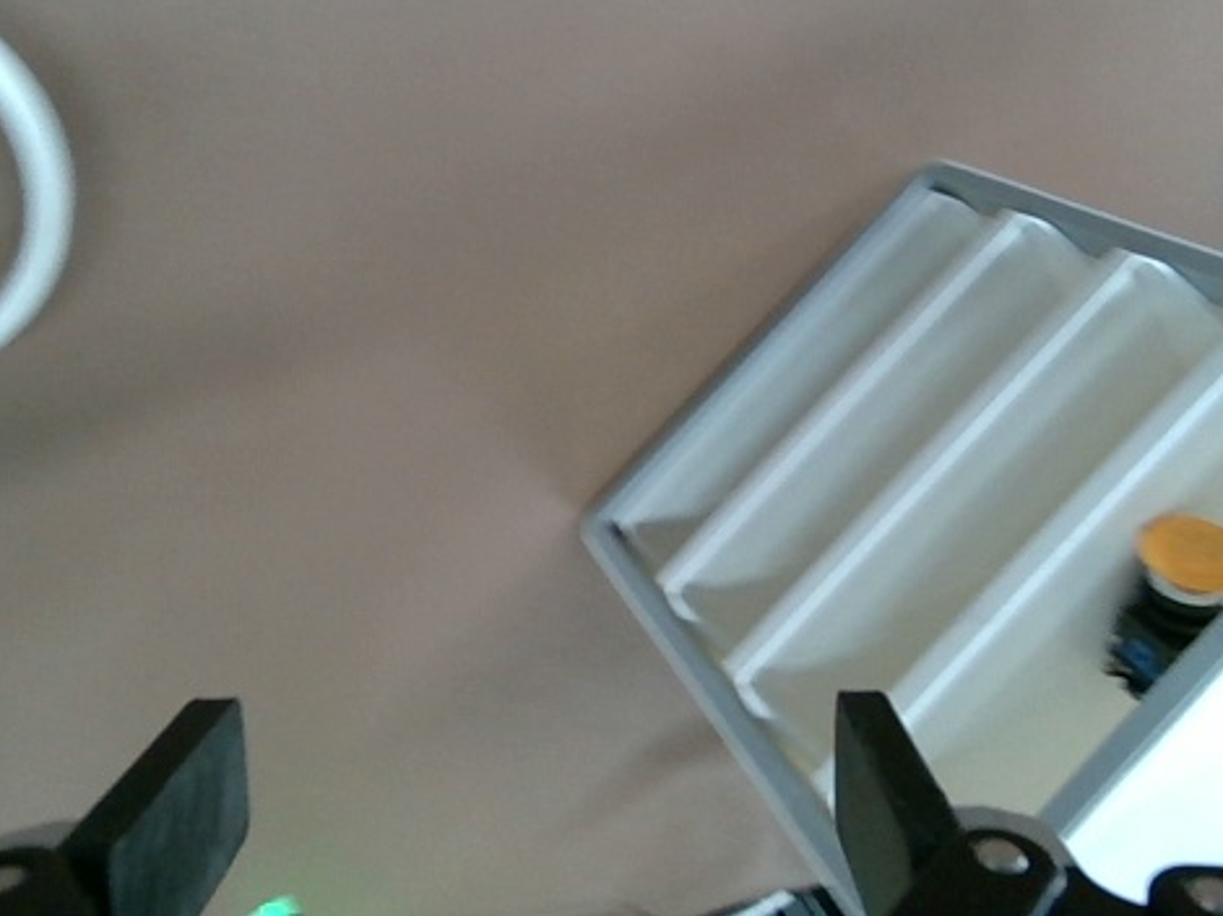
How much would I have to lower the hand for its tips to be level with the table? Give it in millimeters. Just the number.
318
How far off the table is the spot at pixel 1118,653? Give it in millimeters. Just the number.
231
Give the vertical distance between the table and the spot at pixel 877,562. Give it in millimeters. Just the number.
160
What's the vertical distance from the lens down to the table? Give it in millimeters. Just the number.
433
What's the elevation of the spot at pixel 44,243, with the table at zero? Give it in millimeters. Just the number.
16
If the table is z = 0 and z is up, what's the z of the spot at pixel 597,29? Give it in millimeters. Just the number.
0
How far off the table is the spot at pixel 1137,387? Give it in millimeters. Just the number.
173
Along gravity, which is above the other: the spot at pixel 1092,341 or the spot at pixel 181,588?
spot at pixel 1092,341
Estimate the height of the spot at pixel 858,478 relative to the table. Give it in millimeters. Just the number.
97
